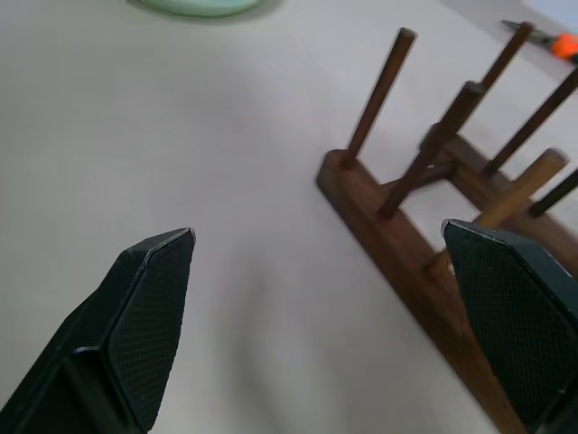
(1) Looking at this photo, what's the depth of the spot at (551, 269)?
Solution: 2.7 inches
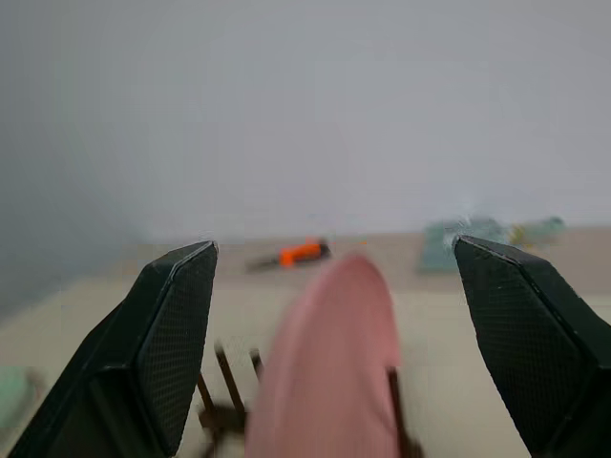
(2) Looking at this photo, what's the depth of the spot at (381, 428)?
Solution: 10.1 inches
